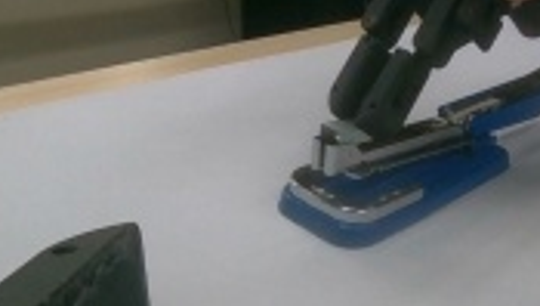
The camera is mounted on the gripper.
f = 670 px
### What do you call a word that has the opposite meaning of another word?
An antonym

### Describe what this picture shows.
Dark robotic fingers reach over a blue and silver stapler lying open on a white surface with a light wooden edge behind it.

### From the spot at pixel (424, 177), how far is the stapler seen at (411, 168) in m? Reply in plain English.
They're about 0.008 m apart.

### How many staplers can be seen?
Just one

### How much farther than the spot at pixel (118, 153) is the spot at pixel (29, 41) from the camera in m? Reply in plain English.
The spot at pixel (29, 41) is farther by 1.266 m.

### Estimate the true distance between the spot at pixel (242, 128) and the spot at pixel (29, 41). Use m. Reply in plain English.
Straight line: 1.357 m.

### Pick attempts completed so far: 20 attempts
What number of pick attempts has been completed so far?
20 attempts

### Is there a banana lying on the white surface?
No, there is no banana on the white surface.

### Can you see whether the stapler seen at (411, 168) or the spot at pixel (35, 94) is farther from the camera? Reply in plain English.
The spot at pixel (35, 94), by depth.

